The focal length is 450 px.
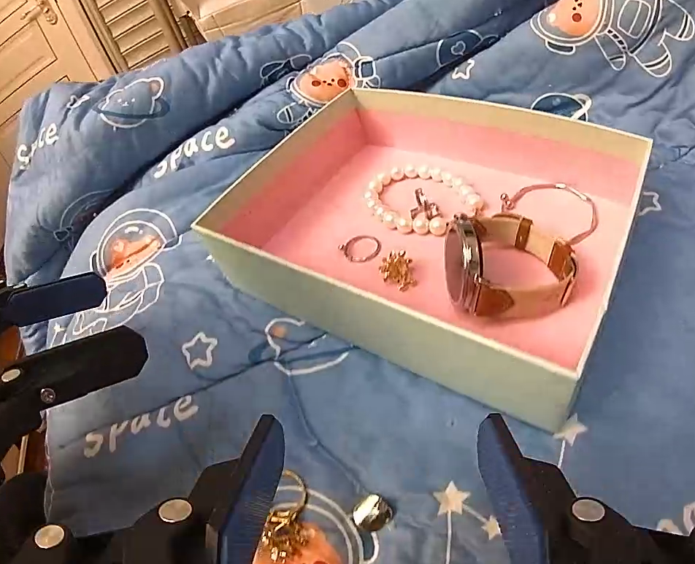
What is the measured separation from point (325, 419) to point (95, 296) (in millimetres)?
135

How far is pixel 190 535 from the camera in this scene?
6.9 cm

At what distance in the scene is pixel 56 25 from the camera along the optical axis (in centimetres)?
145.5

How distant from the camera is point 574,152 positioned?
22.2 centimetres

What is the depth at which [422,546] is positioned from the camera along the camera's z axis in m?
0.143

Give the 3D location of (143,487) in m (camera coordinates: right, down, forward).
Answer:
(-0.100, 0.097, 0.184)

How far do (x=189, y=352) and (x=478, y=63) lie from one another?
0.284 m

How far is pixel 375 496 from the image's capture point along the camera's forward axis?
161 mm

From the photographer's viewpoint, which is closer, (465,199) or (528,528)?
(528,528)

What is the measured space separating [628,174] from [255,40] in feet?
0.973

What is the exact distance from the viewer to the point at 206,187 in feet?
1.052

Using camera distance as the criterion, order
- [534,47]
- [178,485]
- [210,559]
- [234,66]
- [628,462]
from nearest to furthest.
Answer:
[210,559]
[628,462]
[178,485]
[534,47]
[234,66]

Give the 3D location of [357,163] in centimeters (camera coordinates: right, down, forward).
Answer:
(0.6, -8.5, 31.2)

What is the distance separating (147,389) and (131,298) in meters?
0.073

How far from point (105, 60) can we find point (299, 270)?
1.487 meters

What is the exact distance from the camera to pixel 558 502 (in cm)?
7.4

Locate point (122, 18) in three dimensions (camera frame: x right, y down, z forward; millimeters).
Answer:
(-727, -842, 1118)

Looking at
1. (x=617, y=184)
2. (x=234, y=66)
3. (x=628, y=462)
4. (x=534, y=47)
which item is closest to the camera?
(x=628, y=462)

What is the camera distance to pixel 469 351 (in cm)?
14.9

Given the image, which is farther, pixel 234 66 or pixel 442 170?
pixel 234 66

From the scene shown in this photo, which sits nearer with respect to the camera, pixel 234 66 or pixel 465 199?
pixel 465 199

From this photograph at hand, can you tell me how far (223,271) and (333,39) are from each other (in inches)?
8.77

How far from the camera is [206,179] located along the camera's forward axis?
0.321m
